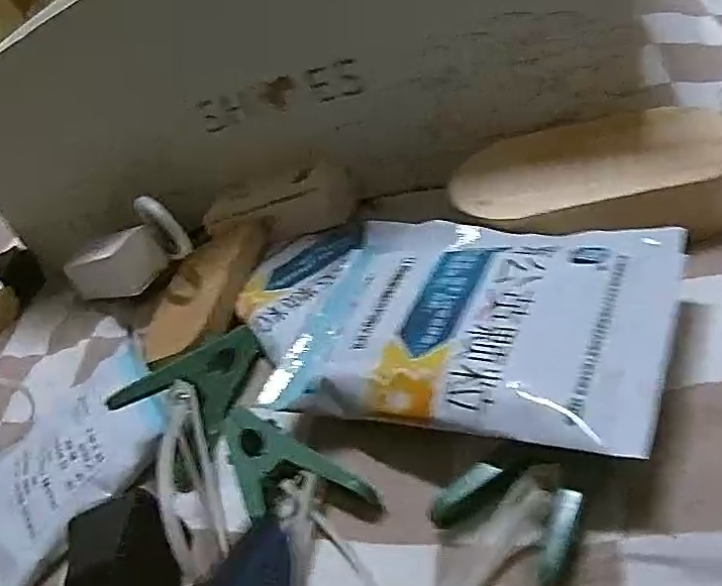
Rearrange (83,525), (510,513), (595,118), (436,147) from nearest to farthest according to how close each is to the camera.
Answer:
(510,513) < (83,525) < (595,118) < (436,147)

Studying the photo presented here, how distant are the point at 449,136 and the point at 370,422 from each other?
10.1cm

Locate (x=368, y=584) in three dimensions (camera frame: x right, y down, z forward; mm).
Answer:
(-1, 62, 124)

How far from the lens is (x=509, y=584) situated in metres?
0.11

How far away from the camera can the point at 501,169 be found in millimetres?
182

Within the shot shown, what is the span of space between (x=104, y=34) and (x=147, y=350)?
0.11 meters

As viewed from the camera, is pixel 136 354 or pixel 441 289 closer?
pixel 441 289

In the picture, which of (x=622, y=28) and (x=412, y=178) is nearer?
(x=622, y=28)

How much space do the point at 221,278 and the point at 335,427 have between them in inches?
2.88

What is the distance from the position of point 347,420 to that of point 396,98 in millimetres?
104

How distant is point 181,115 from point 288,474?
139 millimetres

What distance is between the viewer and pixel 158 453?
0.17m

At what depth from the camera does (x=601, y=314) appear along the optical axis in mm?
125

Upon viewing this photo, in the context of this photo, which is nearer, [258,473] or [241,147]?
[258,473]

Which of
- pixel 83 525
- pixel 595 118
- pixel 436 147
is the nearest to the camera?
pixel 83 525

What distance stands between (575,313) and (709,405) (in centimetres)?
3.7

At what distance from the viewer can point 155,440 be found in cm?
17.3

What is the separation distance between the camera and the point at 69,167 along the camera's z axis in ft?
0.82

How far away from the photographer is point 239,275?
20.8 centimetres

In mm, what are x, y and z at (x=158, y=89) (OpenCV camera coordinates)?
(-78, -73, 212)

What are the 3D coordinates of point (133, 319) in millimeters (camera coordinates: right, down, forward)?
(-91, 8, 234)

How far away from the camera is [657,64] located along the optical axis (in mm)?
233

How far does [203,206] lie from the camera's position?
249 millimetres
